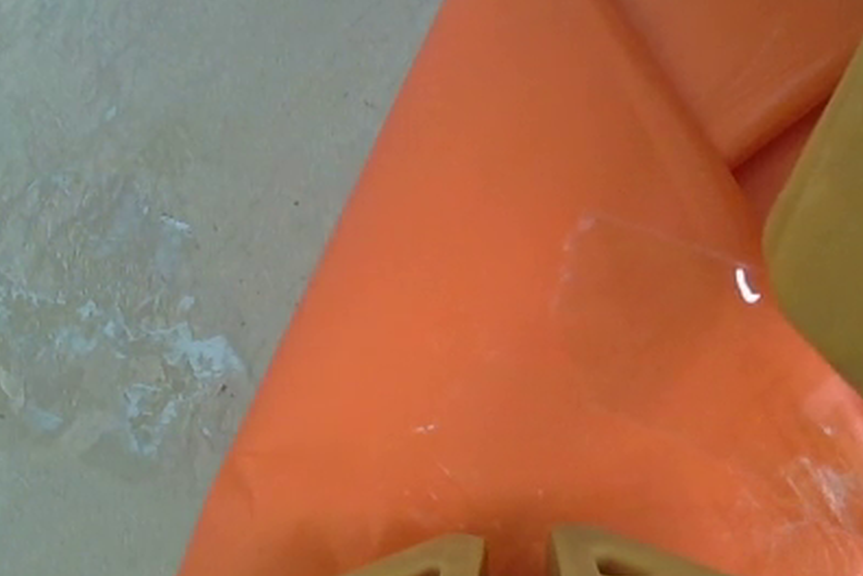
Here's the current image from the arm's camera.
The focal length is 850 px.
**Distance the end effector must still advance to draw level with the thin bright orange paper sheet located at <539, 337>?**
~1.2 centimeters

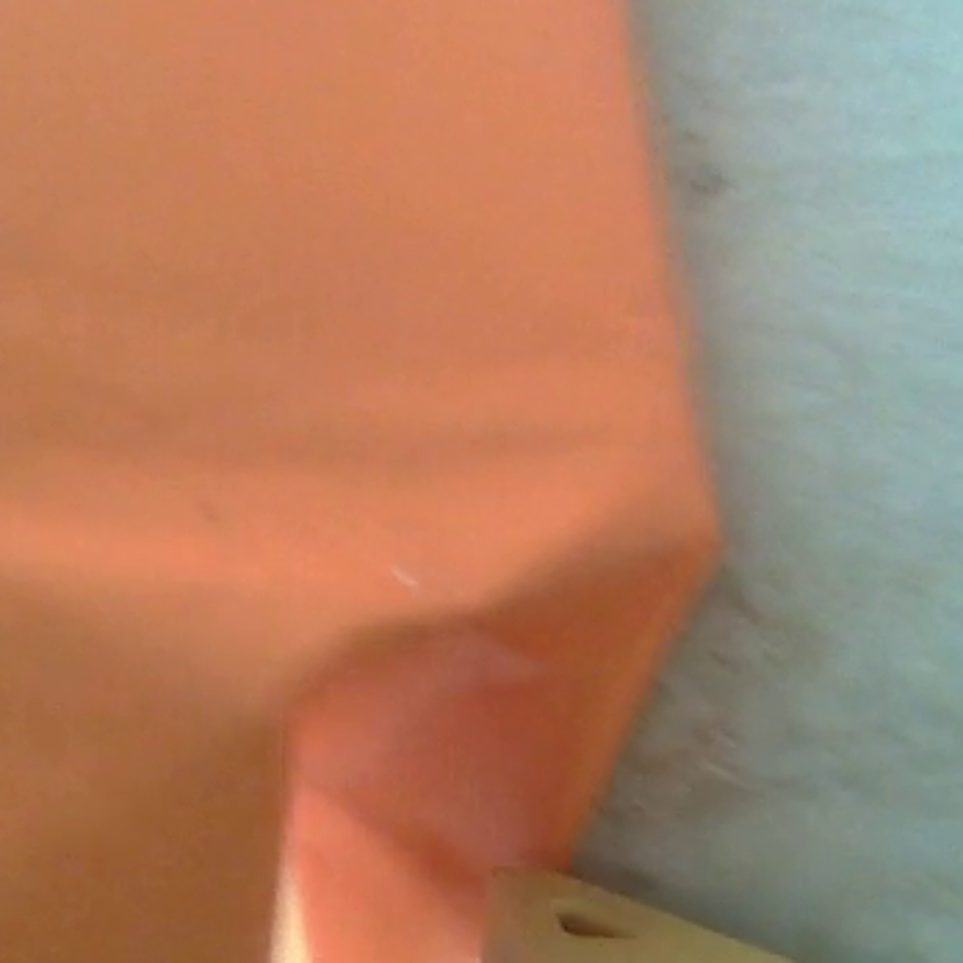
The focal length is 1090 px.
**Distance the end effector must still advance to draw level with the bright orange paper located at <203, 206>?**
~3.2 centimeters

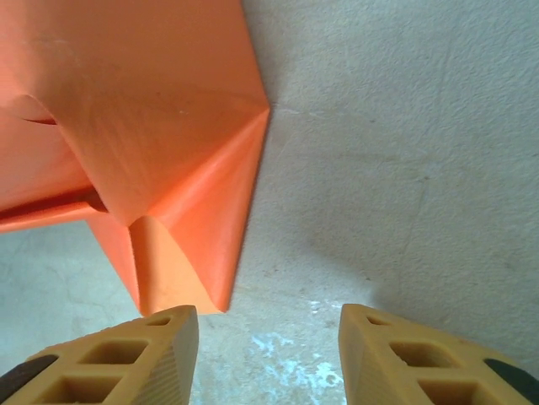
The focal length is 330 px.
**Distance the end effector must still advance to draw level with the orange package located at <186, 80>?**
~2.3 centimeters

